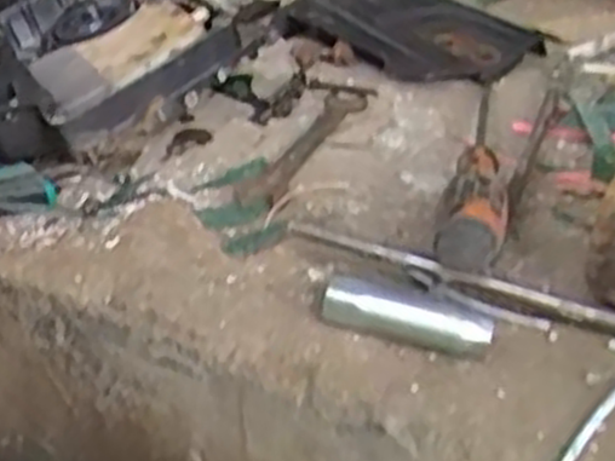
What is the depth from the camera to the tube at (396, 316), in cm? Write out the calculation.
Opposite edges: (322, 295), (493, 338)
Real size across the view ≈ 7.3 cm
Size in the image = √((493 - 322)² + (338 - 295)²) = 176 px
Focal length ≈ 960 px
Depth = focal length · real size / size in the image = 960 · 7.3 / 176 = 39.8 cm
